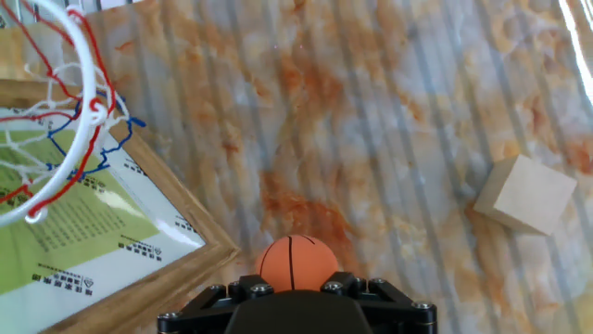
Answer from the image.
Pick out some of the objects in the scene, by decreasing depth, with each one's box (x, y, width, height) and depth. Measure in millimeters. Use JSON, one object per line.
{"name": "wooden framed board", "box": [0, 81, 239, 252], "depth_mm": 428}
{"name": "beige wooden block", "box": [473, 155, 103, 80], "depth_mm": 394}
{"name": "toy basketball hoop", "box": [0, 0, 131, 226], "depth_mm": 231}

